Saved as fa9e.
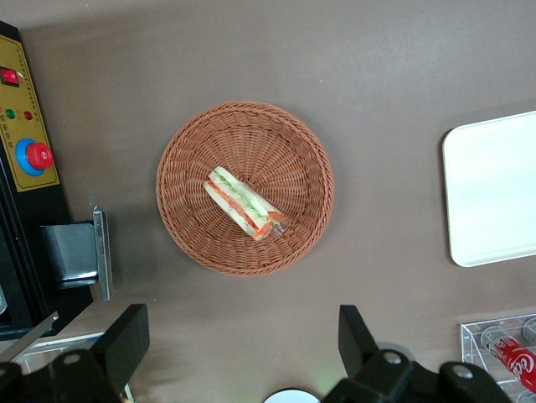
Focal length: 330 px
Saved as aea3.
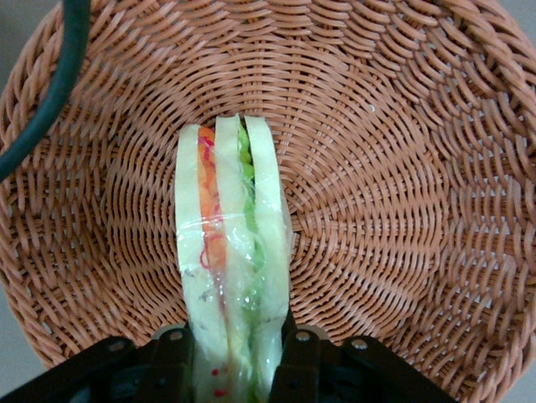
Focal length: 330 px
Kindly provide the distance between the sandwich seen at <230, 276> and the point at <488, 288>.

About 0.14 meters.

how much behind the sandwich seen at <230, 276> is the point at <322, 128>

About 0.06 meters.

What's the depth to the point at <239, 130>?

About 0.16 meters.

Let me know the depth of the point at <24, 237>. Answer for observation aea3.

About 0.18 meters.

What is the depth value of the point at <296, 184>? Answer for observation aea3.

About 0.19 meters.

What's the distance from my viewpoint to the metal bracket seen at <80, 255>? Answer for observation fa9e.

About 0.55 meters.

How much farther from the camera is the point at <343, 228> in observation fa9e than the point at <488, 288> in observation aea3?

0.43 meters.

